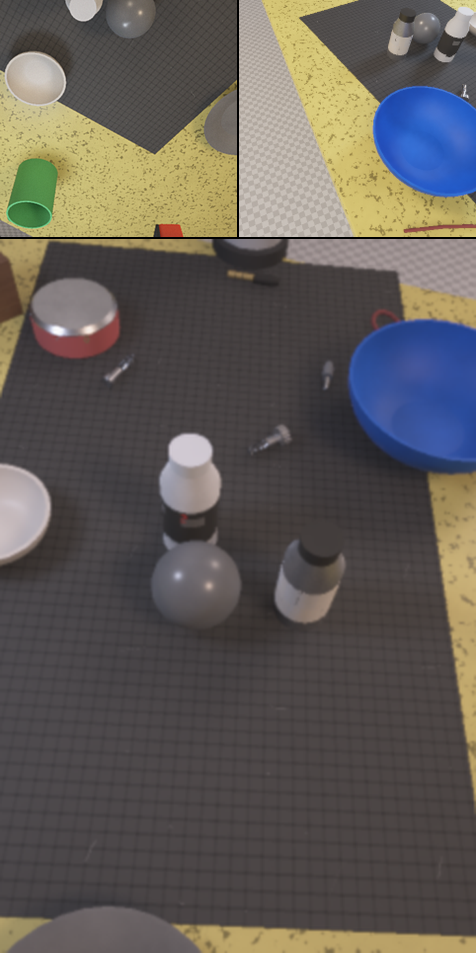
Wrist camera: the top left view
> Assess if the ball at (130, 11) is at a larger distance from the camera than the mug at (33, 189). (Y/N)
N.
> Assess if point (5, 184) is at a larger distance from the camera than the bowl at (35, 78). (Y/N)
Y.
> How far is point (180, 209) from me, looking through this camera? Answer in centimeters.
75.6 centimeters.
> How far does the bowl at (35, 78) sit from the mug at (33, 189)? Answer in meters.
0.204 meters.
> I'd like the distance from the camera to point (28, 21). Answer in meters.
0.472 meters.
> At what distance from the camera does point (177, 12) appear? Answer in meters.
0.478 meters.
